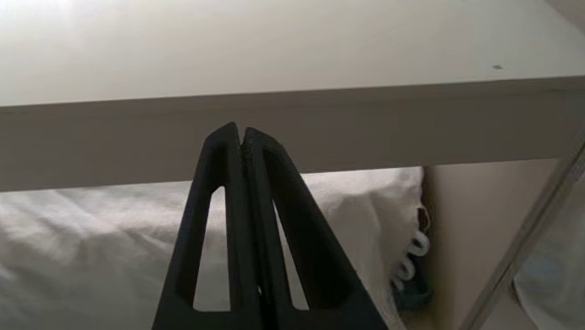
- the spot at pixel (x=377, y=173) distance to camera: 0.79m
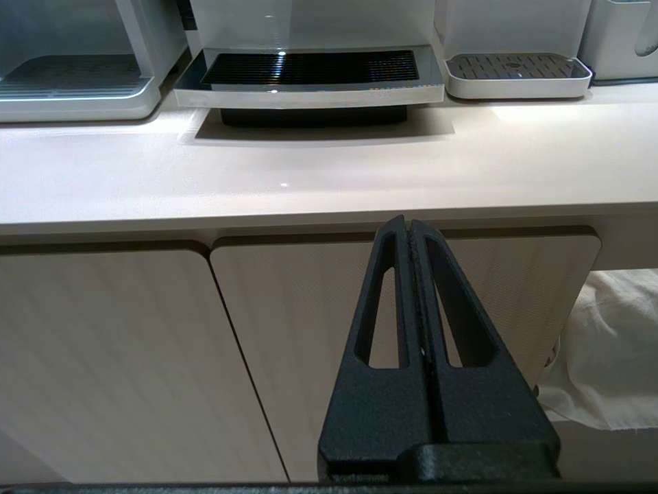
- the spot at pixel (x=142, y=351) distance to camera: 0.58m
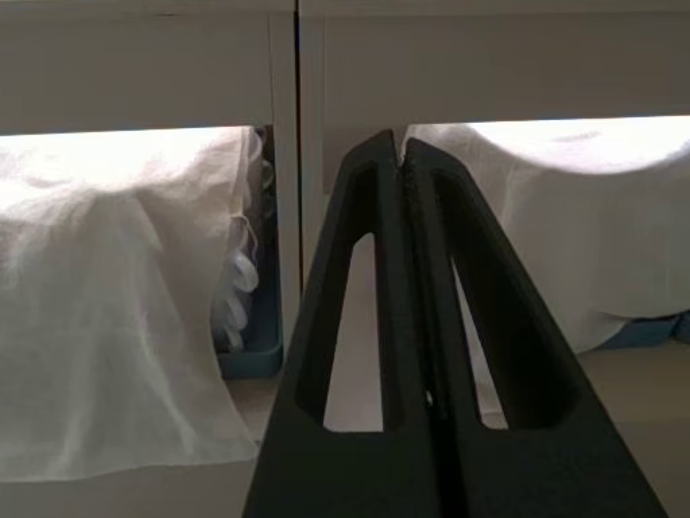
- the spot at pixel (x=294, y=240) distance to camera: 0.66m
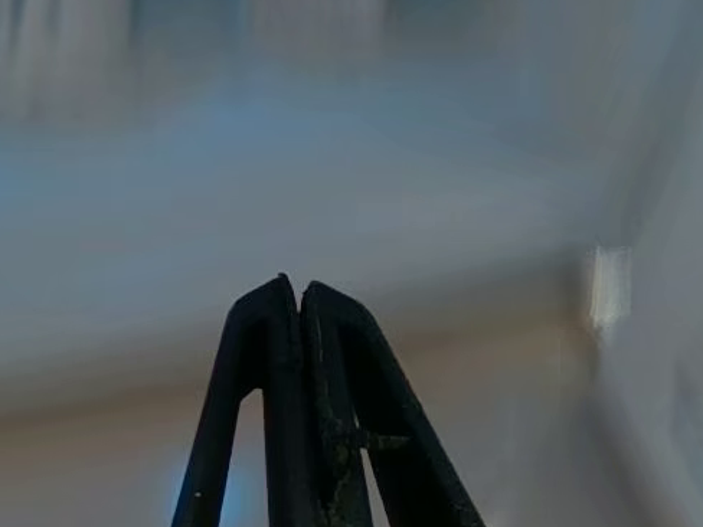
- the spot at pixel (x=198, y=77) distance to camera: 0.28m
